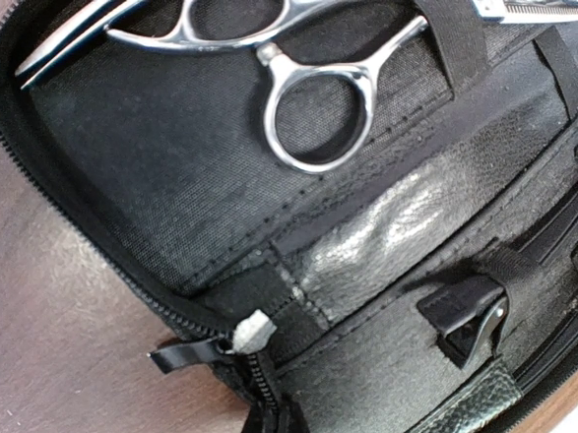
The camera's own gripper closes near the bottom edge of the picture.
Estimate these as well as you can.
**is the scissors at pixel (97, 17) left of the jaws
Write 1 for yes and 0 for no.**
1

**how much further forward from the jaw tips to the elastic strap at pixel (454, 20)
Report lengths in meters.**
0.02 m or so.

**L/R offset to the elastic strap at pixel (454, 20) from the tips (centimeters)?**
Best guess: 5 cm to the right.

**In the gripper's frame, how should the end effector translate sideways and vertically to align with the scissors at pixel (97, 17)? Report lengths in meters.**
It's 0.04 m to the left and 0.11 m up.

